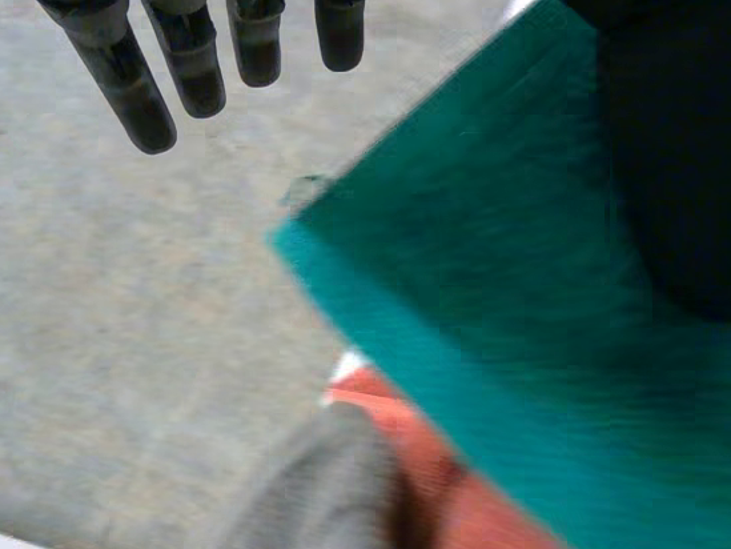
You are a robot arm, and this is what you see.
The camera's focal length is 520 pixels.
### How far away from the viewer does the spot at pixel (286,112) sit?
Depth: 51.1 centimeters.

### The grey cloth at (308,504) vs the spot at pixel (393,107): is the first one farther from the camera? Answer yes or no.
No.

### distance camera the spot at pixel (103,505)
Its depth is about 49.3 centimeters.

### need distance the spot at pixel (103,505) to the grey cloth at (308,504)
Approximately 43.3 centimeters.

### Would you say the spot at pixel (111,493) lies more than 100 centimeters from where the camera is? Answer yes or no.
No.

